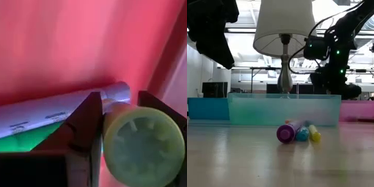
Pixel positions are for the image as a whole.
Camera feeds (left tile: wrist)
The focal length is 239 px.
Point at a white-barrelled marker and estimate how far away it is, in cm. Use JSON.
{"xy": [52, 111], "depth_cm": 14.9}
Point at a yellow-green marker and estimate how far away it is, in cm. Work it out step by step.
Position in the image: (143, 143)
Edge pixels: (103, 148), (185, 148)
Span in pixels = 185 - 103 = 82 px
True span ≈ 2.1 cm
Depth = focal length × true span / span in pixels = 239 × 2.1 / 82 = 6.1 cm
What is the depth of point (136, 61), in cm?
19.9
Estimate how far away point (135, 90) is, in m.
0.218
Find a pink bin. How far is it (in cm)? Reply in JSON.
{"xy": [102, 9], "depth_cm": 15.3}
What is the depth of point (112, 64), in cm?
18.3
